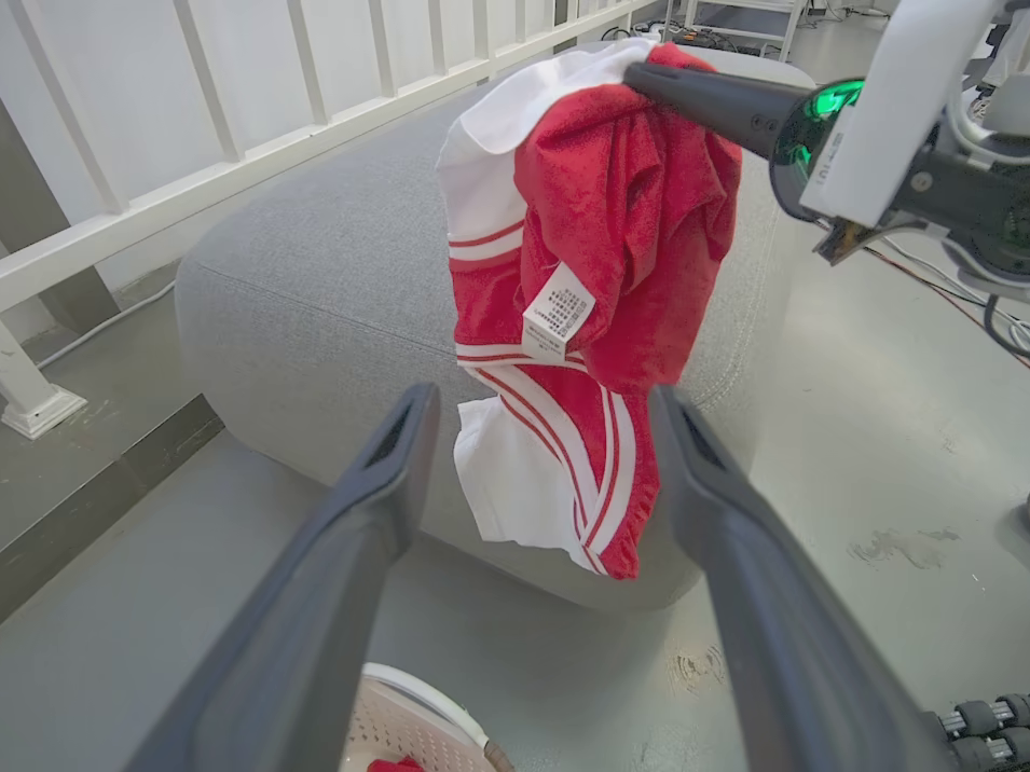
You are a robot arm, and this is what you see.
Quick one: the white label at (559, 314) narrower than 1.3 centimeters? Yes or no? No
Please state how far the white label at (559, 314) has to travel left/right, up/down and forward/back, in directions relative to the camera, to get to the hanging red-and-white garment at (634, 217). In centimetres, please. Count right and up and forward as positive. (3.1, 4.0, -0.4)
